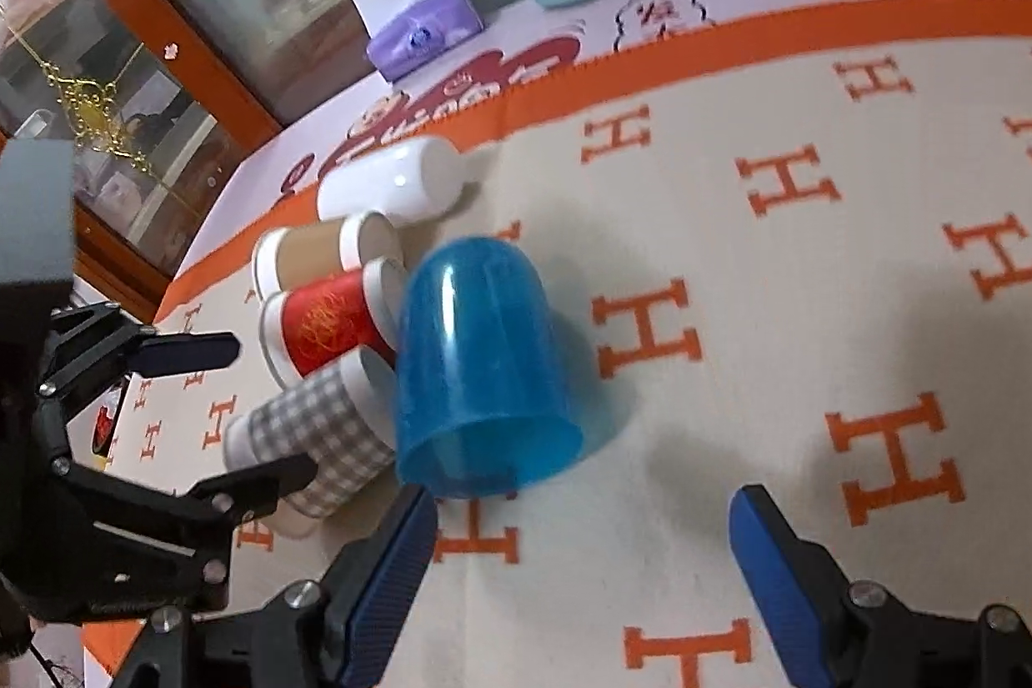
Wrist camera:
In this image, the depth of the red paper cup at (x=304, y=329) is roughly 23.4 cm.
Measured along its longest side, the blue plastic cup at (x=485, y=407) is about 11.1 cm.
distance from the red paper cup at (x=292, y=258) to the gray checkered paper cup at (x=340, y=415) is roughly 13.4 cm
